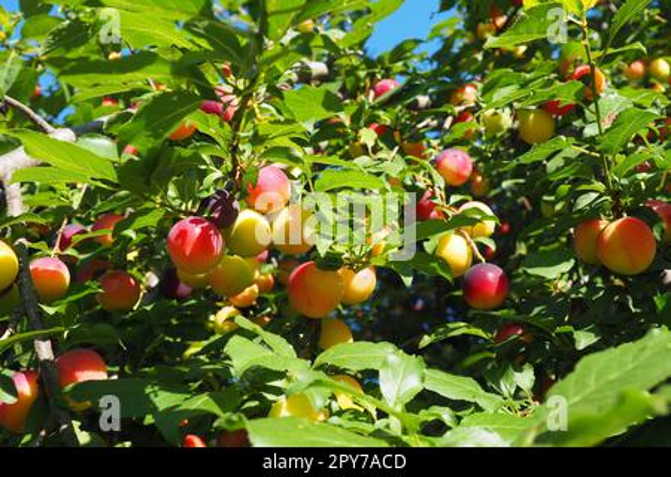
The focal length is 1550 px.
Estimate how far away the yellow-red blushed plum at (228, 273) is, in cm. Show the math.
Opposite edges: (208, 276), (254, 275)
Physical size ≈ 2.7 cm
Size in pixels = √((254 − 208)² + (276 − 275)²) = 46 px
Distance = focal length × physical size / size in pixels = 1550 × 2.7 / 46 = 91.0 cm
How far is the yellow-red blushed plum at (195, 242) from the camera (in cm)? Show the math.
Opposite edges: (195, 216), (195, 274)
Physical size ≈ 3.0 cm
Size in pixels = 274 − 216 = 58 px
Distance = focal length × physical size / size in pixels = 1550 × 3.0 / 58 = 80.2 cm
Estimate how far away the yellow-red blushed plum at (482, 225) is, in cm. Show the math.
Opposite edges: (477, 201), (477, 238)
Physical size ≈ 2.3 cm
Size in pixels = 238 − 201 = 37 px
Distance = focal length × physical size / size in pixels = 1550 × 2.3 / 37 = 96.4 cm
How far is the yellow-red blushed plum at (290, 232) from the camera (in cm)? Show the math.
Opposite edges: (294, 204), (294, 254)
Physical size ≈ 2.8 cm
Size in pixels = 254 − 204 = 50 px
Distance = focal length × physical size / size in pixels = 1550 × 2.8 / 50 = 86.8 cm
